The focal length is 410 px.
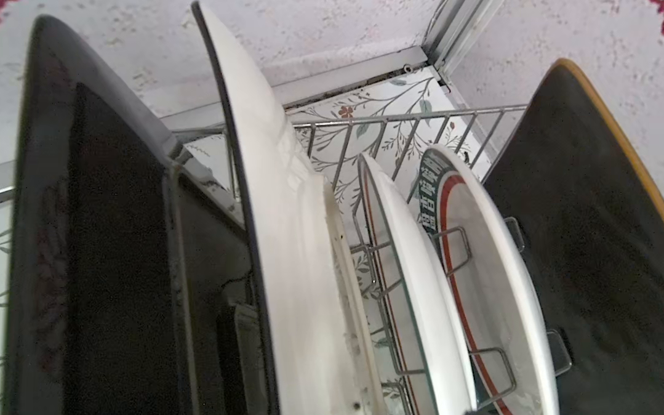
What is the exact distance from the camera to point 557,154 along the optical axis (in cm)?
22.2

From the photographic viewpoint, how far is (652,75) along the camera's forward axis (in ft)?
1.111

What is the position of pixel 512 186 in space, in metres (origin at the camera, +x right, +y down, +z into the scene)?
(0.133, -0.015, 0.291)

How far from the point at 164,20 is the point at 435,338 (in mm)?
289

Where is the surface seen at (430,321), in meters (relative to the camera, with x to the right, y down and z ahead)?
(0.038, 0.040, 0.154)

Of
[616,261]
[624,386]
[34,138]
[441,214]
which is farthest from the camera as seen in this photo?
[441,214]

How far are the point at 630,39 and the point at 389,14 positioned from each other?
0.234 metres

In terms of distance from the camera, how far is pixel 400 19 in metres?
0.458

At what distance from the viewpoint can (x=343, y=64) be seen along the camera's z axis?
0.465 metres

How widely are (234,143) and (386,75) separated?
0.389 metres

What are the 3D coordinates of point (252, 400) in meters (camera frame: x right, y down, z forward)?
(-0.029, 0.068, 0.160)

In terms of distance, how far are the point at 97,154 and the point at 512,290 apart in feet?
0.521

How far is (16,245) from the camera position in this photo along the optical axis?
9.6 centimetres

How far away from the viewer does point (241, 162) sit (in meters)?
0.114

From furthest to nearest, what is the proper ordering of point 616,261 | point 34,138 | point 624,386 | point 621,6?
point 621,6, point 624,386, point 616,261, point 34,138

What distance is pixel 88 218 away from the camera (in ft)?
0.361

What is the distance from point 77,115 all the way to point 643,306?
0.779 ft

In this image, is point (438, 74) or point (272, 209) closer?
point (272, 209)

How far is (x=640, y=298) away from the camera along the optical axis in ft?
0.608

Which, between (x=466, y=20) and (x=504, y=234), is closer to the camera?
(x=504, y=234)

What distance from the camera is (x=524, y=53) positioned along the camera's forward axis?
43.7 cm

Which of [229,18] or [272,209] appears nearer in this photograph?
[272,209]

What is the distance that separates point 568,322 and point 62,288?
11.11 inches
